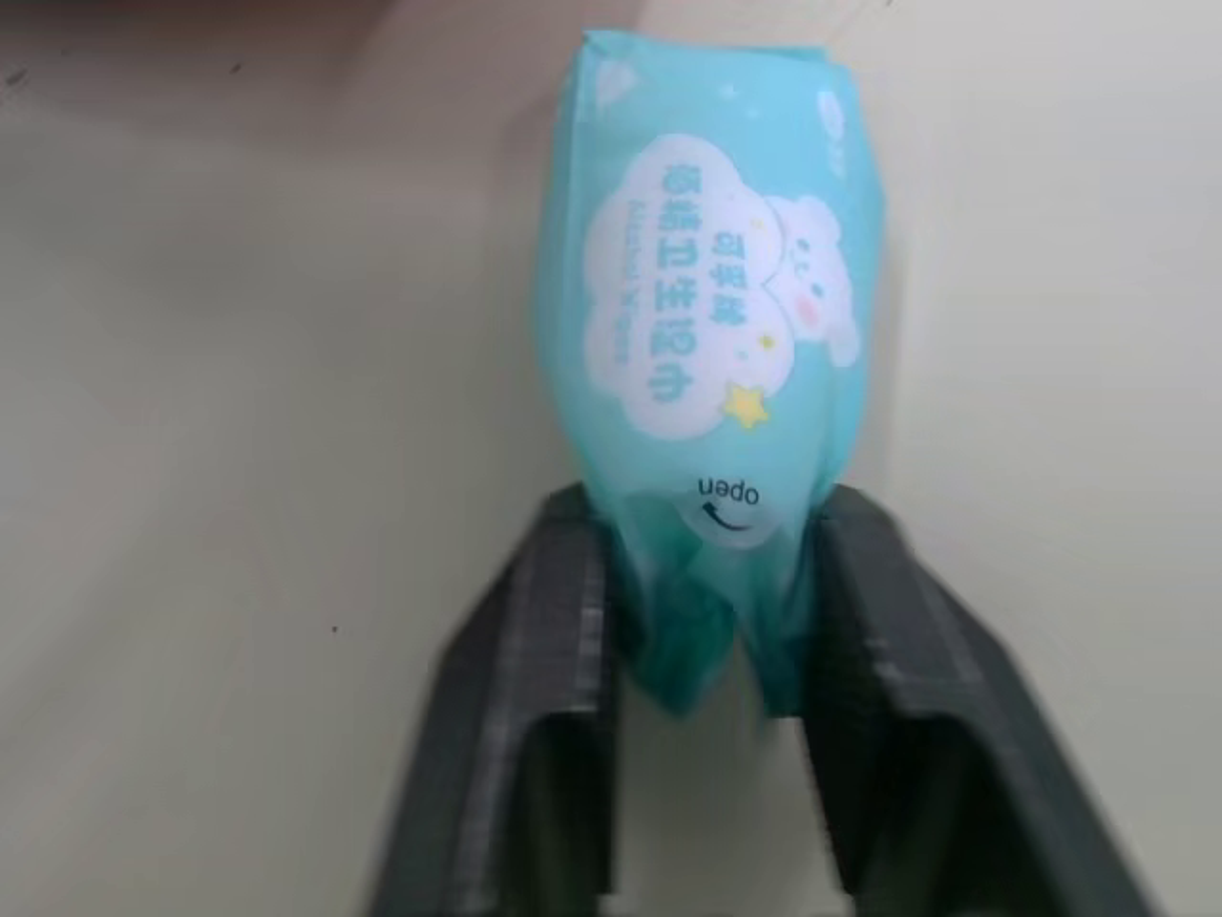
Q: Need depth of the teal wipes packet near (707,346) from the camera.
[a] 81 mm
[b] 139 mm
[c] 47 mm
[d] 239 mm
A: [a] 81 mm
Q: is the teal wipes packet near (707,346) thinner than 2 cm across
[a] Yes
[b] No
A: [b] No
